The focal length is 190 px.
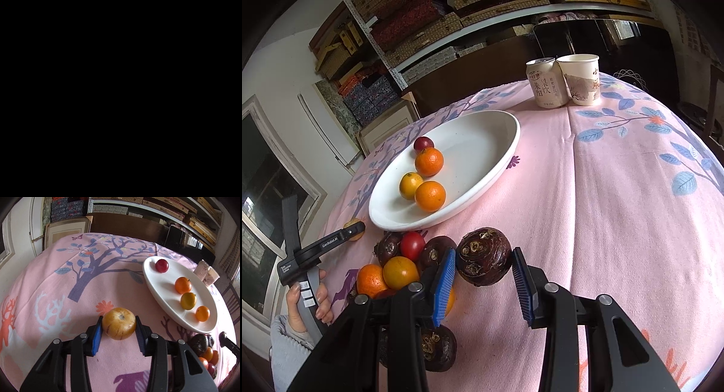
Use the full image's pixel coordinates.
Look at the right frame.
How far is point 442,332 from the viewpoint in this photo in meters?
0.113

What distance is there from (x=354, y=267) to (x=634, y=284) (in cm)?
34.5

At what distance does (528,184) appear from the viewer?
19.3 cm

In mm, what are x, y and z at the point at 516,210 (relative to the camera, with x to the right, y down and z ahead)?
(30, 5, 179)

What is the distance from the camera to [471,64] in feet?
2.788

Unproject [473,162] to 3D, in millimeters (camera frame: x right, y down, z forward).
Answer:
(-14, -61, 254)

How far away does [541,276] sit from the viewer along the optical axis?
8.7 cm

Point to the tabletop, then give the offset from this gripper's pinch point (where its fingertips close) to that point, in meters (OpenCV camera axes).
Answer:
(618,211), offset (0.111, -0.032, -0.003)

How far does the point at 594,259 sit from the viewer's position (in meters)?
0.115

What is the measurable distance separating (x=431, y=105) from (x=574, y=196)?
1.190 metres

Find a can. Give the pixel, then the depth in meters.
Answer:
(546, 82), 0.244 meters

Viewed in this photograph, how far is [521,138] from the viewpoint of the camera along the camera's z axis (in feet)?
0.828

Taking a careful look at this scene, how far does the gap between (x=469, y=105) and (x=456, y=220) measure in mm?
369

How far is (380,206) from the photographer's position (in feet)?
0.828

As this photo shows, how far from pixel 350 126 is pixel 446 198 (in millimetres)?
1606

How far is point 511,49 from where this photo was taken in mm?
750

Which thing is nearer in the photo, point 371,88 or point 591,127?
point 591,127

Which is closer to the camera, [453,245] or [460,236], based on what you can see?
[453,245]

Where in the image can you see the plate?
[483, 145]

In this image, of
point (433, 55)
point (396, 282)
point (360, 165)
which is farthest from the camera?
point (433, 55)

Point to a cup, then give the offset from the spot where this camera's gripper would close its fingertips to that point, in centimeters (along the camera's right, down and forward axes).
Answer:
(582, 78), offset (14.9, -23.0, 7.6)
